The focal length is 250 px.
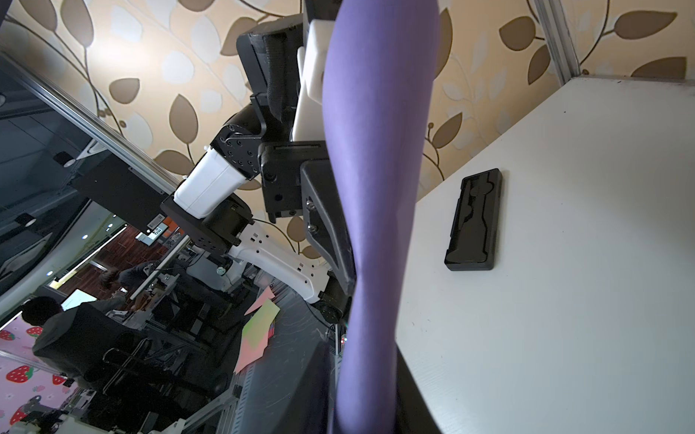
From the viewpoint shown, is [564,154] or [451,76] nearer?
[564,154]

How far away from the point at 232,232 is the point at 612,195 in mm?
657

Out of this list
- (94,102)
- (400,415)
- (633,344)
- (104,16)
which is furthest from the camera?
(94,102)

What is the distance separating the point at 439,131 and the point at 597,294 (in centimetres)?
53.2

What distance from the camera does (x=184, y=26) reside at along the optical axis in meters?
0.59

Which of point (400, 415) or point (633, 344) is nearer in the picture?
point (400, 415)

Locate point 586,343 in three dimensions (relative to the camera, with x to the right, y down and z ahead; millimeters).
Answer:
(305, 151, 313)

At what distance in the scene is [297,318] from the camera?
83.3cm

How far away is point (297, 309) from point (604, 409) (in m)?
0.76

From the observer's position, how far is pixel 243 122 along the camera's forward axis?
0.27 meters

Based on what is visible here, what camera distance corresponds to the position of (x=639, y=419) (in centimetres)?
25.2

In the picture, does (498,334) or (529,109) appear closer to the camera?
(498,334)

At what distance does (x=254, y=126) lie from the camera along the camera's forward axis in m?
0.27

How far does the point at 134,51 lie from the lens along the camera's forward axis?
605mm

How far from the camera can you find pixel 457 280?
19.90 inches

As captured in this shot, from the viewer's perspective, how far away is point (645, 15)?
439mm

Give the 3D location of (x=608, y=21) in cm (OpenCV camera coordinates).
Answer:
(54.6, -38.2, 50.2)

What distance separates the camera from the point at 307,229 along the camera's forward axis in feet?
0.60

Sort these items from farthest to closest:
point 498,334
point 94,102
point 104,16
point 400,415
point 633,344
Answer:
point 94,102 > point 104,16 > point 498,334 > point 633,344 > point 400,415

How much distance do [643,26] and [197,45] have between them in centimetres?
93.8

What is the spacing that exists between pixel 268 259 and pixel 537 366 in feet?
1.53

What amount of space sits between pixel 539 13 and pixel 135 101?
105.4cm

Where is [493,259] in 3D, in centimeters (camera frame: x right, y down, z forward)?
(27.8, 7.6, 47.0)
